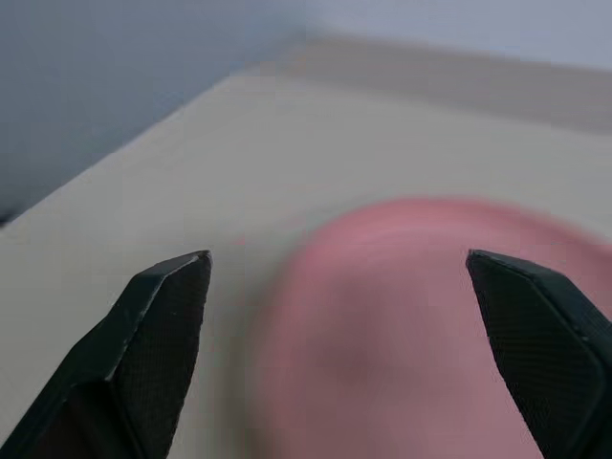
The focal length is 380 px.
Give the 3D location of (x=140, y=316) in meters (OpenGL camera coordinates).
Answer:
(-0.028, -0.014, -0.064)

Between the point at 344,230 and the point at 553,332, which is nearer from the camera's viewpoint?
the point at 553,332

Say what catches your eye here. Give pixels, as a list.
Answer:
- pink plate [411, 335]

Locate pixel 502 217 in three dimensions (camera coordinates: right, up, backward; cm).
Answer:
(11.8, 0.9, -22.4)

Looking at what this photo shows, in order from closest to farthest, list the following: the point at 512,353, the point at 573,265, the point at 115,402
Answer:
1. the point at 115,402
2. the point at 512,353
3. the point at 573,265

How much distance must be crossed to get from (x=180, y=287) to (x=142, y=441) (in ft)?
0.096

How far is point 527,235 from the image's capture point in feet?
0.711

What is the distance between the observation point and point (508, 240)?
0.218 metres

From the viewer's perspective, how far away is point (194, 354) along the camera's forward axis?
0.087 meters

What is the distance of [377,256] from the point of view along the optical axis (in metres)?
0.201

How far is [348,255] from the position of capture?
7.89 inches

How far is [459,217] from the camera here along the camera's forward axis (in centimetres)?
22.9

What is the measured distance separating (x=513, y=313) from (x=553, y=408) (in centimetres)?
1.9

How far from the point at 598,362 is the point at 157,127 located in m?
0.334

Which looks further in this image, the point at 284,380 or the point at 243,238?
the point at 243,238

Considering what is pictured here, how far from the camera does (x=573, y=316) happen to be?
0.209ft

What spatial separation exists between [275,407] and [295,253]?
0.084 m

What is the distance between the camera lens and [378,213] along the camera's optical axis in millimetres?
228
